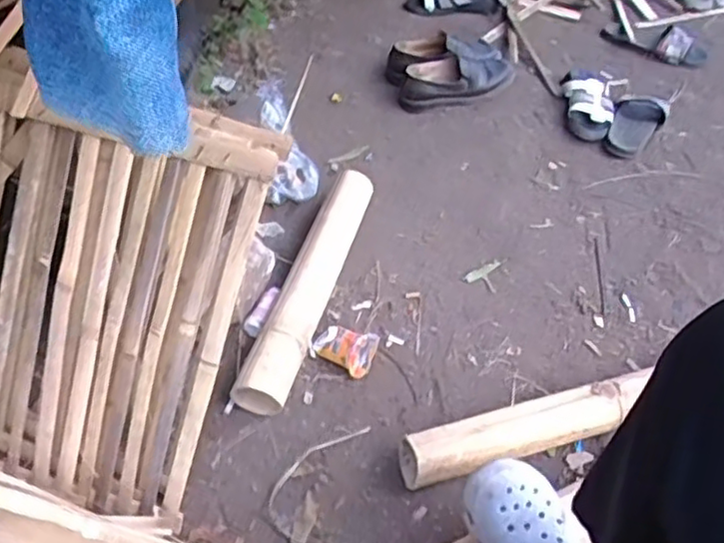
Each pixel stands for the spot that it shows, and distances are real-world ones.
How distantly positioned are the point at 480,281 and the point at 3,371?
753 millimetres

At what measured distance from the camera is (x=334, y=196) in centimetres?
122.8

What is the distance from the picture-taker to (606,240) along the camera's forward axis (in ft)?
4.22

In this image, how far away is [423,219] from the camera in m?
1.26

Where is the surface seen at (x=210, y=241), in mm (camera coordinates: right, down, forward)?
(-174, -35, 776)

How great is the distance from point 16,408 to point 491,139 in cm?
100.6

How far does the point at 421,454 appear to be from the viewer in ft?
2.92

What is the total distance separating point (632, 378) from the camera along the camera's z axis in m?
0.98

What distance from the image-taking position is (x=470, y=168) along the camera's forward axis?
1350 mm

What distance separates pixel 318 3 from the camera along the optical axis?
1734 mm

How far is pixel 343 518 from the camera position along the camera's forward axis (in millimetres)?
880

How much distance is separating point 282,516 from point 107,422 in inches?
10.02

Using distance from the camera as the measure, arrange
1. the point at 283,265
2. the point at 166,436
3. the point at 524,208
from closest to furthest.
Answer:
1. the point at 166,436
2. the point at 283,265
3. the point at 524,208

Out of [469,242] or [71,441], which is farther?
[469,242]

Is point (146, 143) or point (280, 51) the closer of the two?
point (146, 143)

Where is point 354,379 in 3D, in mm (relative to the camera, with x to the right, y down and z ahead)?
(-12, 165, 1029)

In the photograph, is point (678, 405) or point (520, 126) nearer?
point (678, 405)

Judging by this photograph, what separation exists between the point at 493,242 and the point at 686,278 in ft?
1.13

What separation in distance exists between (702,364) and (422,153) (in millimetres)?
942

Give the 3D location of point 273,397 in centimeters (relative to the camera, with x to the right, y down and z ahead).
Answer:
(-12.3, 17.5, 94.0)

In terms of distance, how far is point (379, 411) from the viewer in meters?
1.00

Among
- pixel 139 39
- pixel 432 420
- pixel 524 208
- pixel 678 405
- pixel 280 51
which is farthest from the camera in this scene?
pixel 280 51

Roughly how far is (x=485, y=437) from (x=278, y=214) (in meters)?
0.59
